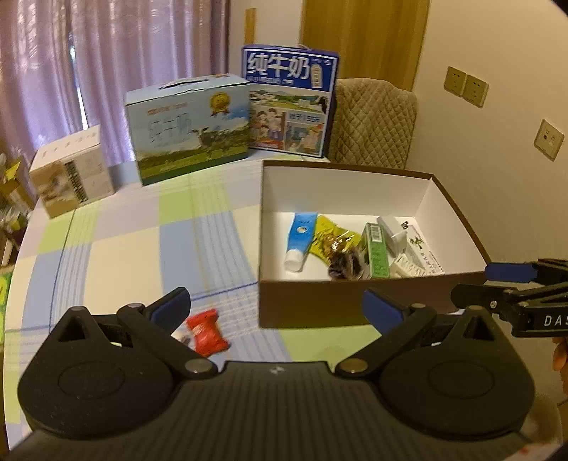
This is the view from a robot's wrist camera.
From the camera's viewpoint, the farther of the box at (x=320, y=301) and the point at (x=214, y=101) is the point at (x=214, y=101).
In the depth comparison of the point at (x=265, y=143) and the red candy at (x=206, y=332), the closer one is the red candy at (x=206, y=332).
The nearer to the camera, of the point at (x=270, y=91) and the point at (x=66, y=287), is the point at (x=66, y=287).
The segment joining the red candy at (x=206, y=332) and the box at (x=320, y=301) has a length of 149 mm.
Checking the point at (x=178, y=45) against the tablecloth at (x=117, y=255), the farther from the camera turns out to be the point at (x=178, y=45).
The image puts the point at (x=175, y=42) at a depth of 1050 mm.
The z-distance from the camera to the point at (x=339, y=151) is 797 mm.
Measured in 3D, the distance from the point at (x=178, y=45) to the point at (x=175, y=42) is 24 mm.
